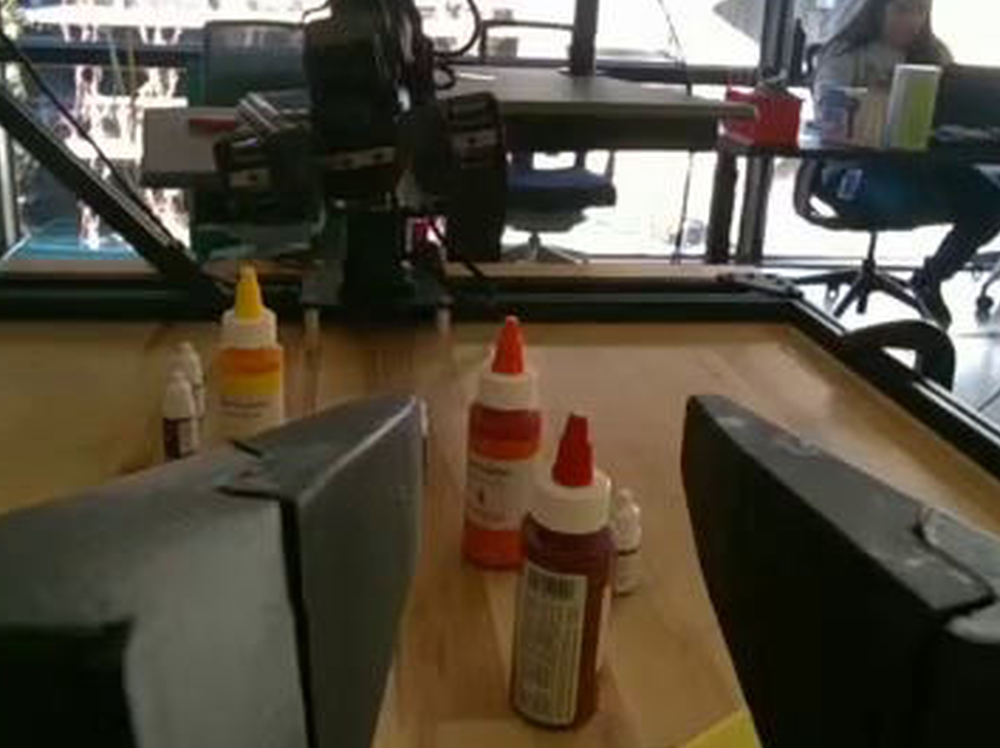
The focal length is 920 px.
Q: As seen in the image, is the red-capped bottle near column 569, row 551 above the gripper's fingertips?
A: No.
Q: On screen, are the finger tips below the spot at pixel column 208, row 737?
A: No.
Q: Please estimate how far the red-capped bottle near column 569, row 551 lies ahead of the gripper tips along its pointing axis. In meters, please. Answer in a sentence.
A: To be level with the red-capped bottle near column 569, row 551, the gripper must still advance 0.169 m.
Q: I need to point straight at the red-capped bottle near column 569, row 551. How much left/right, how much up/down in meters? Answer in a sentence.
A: Along its own axes, the gripper should go toward the red-capped bottle near column 569, row 551 by 0.021 m to the right and 0.147 m down.
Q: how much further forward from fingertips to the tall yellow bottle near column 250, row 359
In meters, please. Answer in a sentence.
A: Ignoring sideways offset, the tall yellow bottle near column 250, row 359 is ahead of the fingertips along the gripper's axis by 0.337 m.
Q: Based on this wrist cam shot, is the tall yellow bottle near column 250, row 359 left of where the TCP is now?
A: yes
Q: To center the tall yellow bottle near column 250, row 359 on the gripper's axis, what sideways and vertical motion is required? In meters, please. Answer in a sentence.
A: In the end effector's frame, pointing the fingers straight at the tall yellow bottle near column 250, row 359 calls for a shift of 0.130 m to the left and 0.155 m down.
